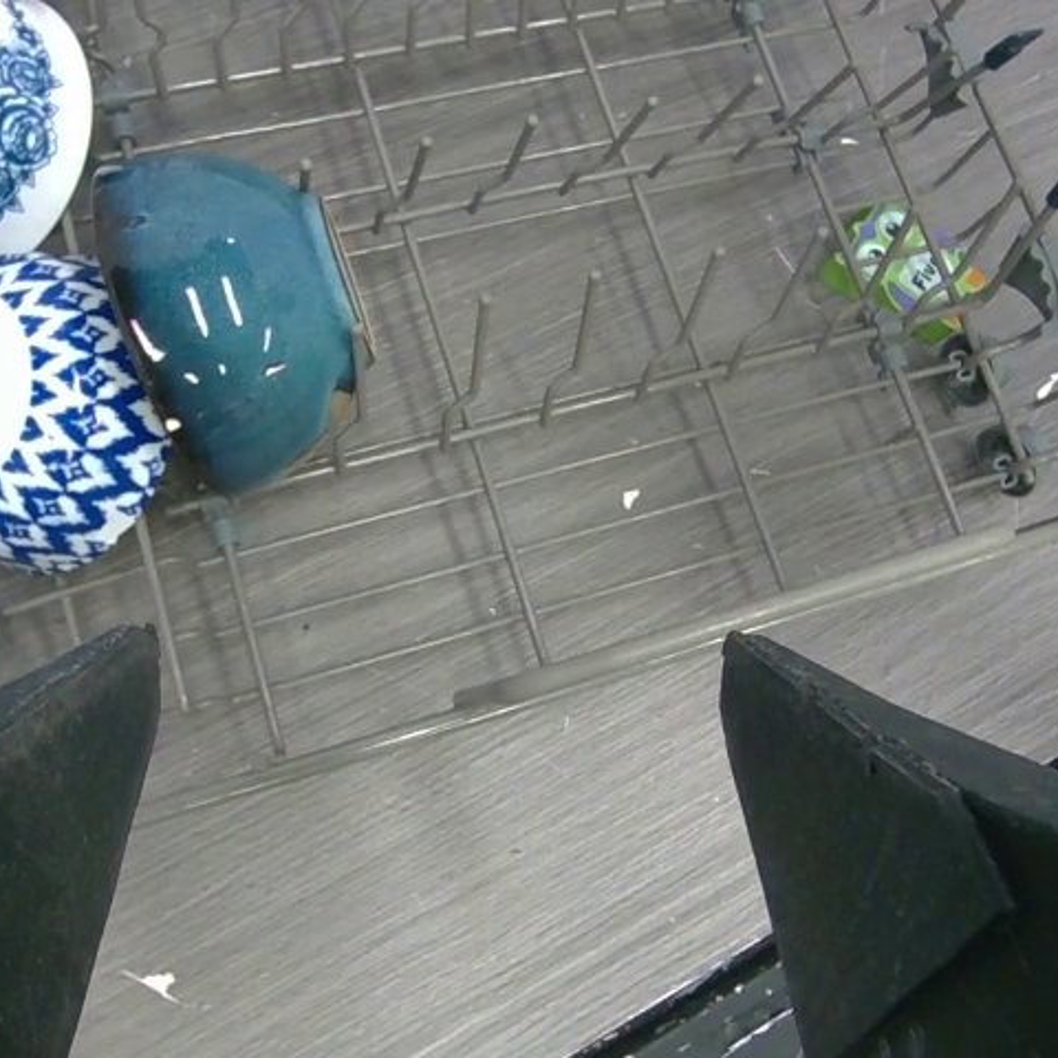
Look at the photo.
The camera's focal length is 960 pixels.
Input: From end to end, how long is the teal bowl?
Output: I'd say 4 inches.
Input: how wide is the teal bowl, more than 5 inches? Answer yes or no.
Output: No
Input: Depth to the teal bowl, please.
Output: It's 12 inches away.
